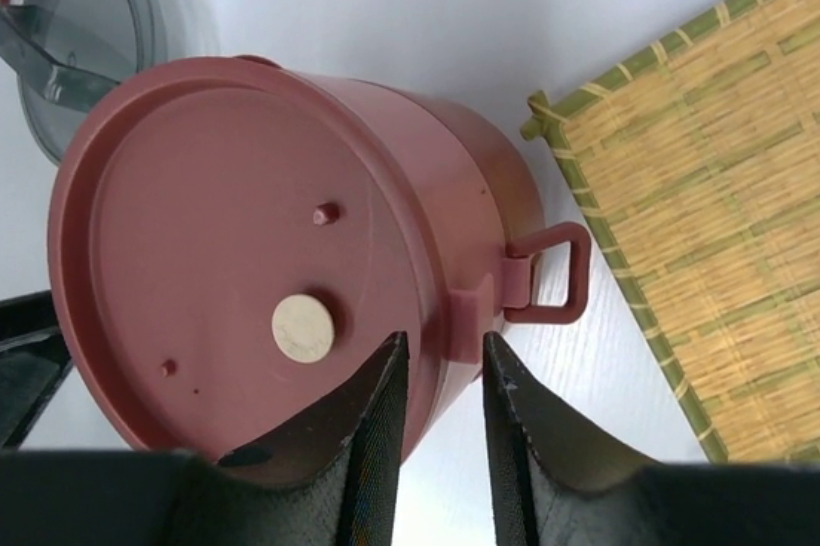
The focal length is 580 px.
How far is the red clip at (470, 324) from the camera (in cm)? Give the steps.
Real size ≈ 1.9 cm
Opposite edges: (470, 362), (471, 291)
Size in the image = √((471 − 470)² + (362 − 291)²) = 71 px
Distance from the camera = focal length × real size / size in the image = 580 × 1.9 / 71 = 15.5 cm
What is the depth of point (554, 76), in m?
0.29
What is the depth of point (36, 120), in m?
0.40
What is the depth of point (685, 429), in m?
0.30
